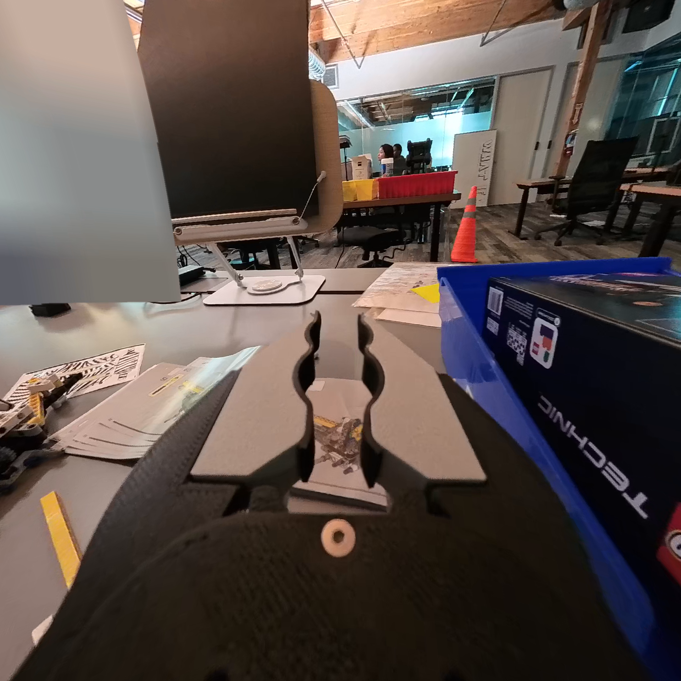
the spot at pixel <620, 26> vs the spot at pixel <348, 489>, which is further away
the spot at pixel <620, 26>
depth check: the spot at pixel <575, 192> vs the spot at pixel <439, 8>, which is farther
the spot at pixel <439, 8>
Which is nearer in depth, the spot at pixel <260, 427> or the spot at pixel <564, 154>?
the spot at pixel <260, 427>
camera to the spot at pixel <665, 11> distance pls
around 4.34 m
